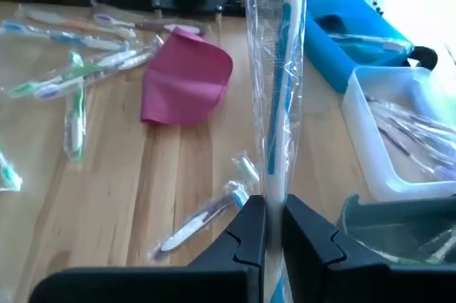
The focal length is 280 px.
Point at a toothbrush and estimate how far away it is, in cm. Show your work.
Position in the image: (10, 27)
Edges: (0, 27), (123, 46)
Span in pixels = √((123 - 0)² + (46 - 27)²) = 124 px
Physical span ≈ 19.6 cm
Depth = focal length · physical span / span in pixels = 280 · 19.6 / 124 = 44.3 cm
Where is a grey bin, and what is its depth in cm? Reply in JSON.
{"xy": [397, 225], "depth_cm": 33.3}
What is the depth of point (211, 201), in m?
0.332
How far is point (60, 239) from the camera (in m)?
0.291
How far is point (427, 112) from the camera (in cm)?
40.4
